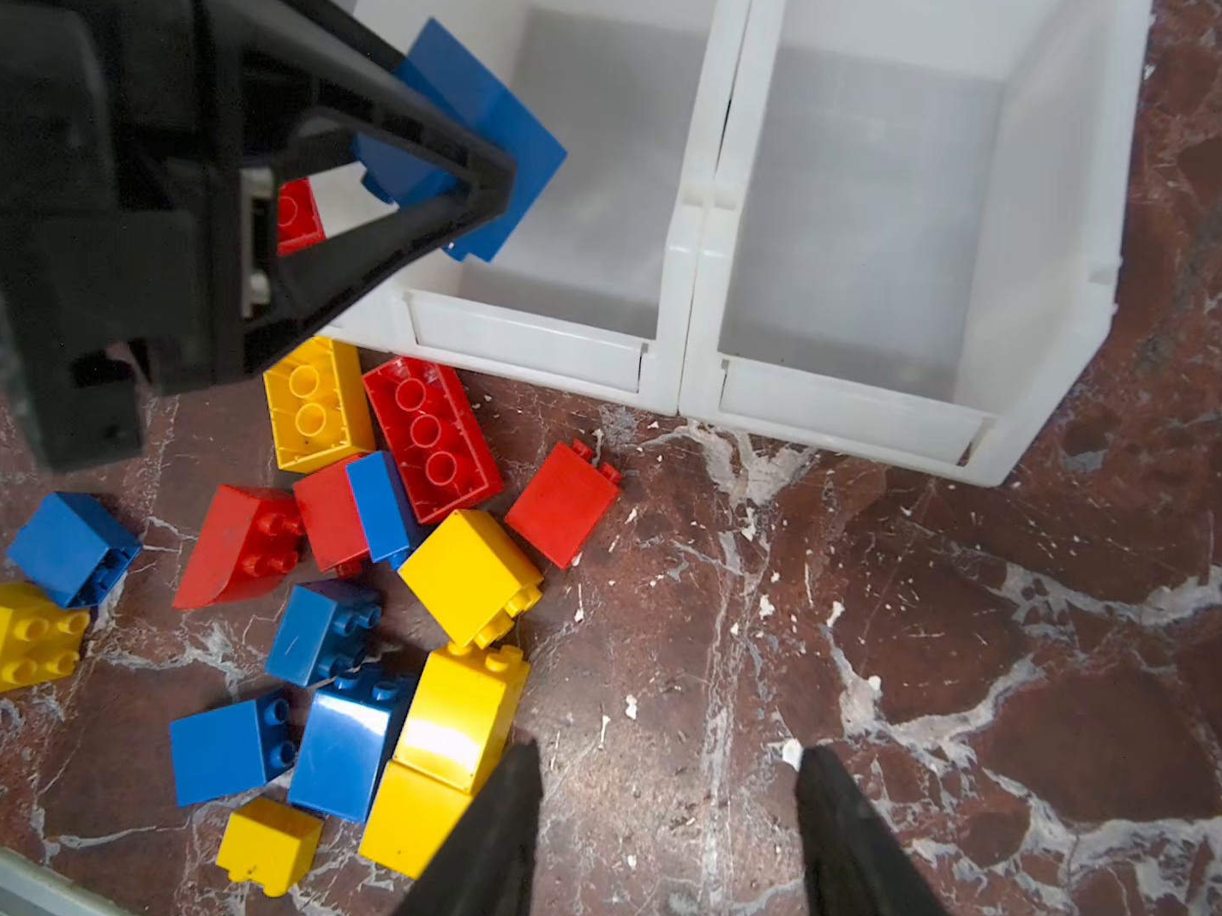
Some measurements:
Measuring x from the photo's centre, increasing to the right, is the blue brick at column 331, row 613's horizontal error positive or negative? negative
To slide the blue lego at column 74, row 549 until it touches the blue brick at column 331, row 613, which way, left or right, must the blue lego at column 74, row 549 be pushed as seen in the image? right
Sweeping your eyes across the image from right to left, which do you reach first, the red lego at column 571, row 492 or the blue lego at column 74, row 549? the red lego
